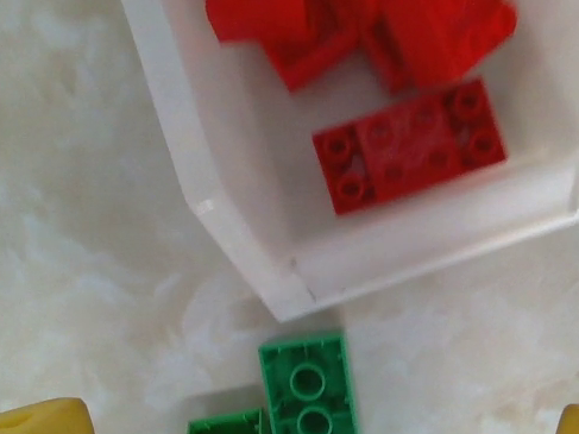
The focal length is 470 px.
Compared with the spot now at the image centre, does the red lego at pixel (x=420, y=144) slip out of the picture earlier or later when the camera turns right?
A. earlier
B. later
B

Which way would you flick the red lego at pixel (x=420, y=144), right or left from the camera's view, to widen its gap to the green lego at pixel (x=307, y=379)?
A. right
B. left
A

